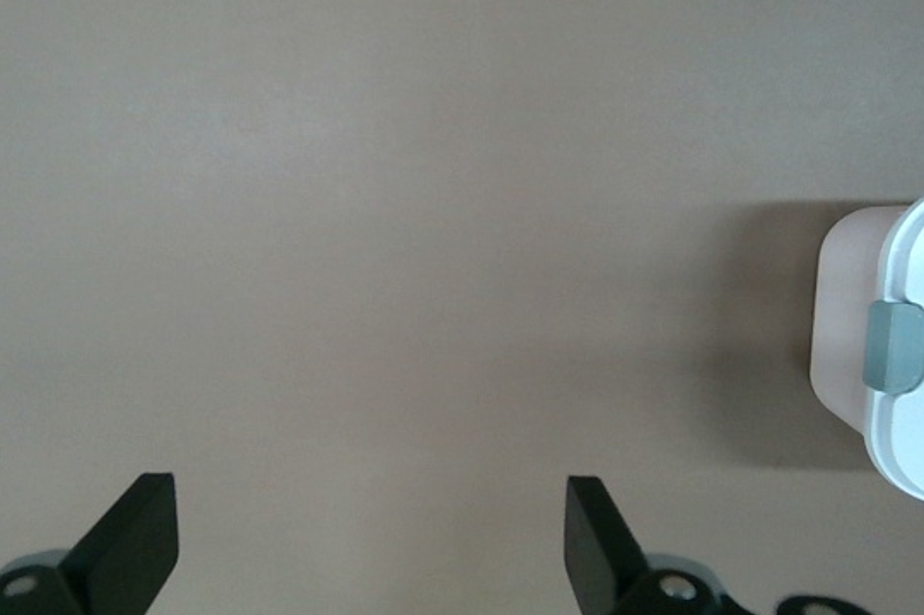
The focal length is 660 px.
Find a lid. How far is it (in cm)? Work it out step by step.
Pixel: (909, 344)
Edge pixels: (908, 209), (908, 492)
Size in pixels = 492 − 209 = 283 px
Physical size ≈ 20.6 cm
Distance = focal length × physical size / size in pixels = 660 × 20.6 / 283 = 48.0 cm
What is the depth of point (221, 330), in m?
0.65
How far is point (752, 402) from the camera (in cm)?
62.9
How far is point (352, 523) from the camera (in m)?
0.66
